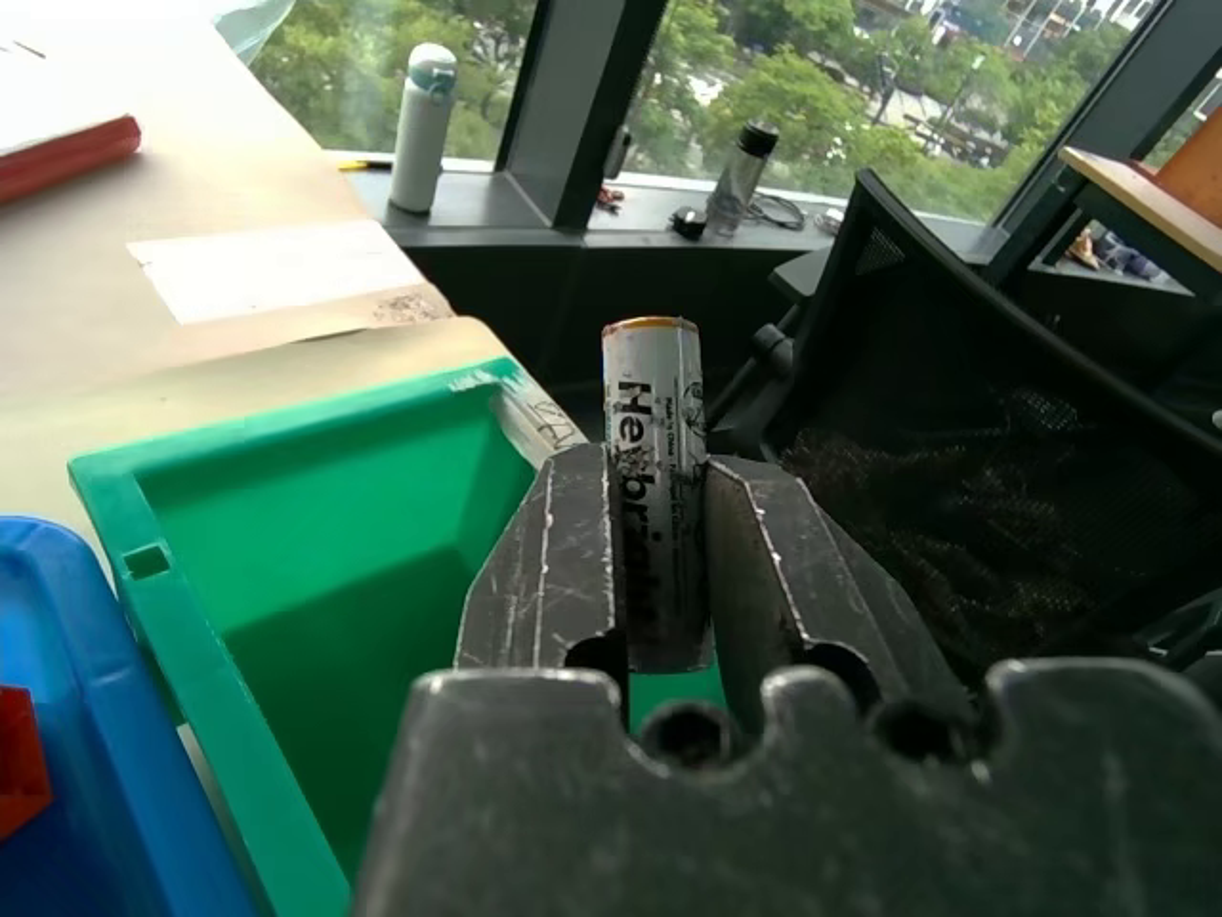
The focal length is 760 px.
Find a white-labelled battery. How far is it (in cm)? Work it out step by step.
Location: (650, 384)
Endpoints: (649, 317), (669, 674)
Apparent span = √((669 − 649)² + (674 − 317)²) = 358 px
True span ≈ 4.6 cm
Depth = focal length × true span / apparent span = 760 × 4.6 / 358 = 9.8 cm
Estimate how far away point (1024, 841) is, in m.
0.050
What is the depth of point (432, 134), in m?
0.932
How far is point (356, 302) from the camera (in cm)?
38.6
